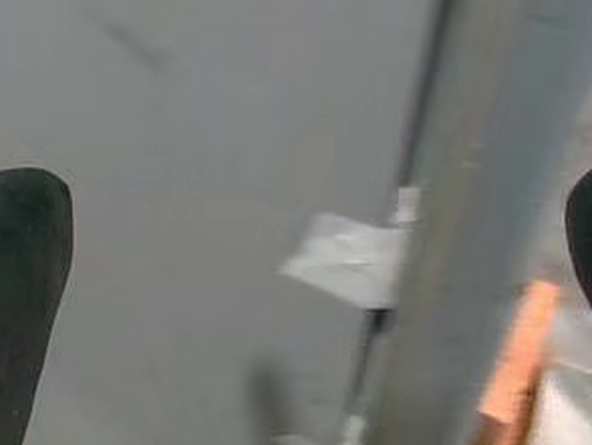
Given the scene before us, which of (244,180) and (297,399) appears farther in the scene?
(297,399)

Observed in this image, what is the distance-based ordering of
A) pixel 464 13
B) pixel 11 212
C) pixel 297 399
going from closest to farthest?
pixel 11 212, pixel 464 13, pixel 297 399

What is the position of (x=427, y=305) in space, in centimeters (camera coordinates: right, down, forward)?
(4.5, 2.8, 28.6)

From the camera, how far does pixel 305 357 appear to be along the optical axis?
32.8 cm

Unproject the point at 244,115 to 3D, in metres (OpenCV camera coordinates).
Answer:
(-0.016, -0.034, 0.258)

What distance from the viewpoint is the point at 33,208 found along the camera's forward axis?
0.087 m

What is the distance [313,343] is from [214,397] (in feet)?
0.251

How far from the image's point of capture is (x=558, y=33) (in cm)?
20.7

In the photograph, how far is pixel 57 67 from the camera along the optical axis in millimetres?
280

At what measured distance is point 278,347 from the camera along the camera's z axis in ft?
1.082

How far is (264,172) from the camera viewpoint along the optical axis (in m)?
0.270

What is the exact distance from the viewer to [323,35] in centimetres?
22.7

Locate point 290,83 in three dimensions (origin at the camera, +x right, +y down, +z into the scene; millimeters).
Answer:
(-2, -42, 243)

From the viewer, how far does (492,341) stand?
0.960 ft

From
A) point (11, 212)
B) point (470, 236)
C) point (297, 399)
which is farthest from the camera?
point (297, 399)

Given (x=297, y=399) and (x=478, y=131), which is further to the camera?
(x=297, y=399)

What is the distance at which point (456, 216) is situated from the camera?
0.256 metres

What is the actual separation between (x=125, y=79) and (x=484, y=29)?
120 millimetres

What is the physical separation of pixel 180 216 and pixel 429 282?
9.4 centimetres

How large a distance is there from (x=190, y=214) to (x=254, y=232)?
0.026m

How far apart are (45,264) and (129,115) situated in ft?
0.649

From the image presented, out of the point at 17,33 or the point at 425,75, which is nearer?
the point at 425,75

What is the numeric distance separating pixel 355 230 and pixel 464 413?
0.331ft
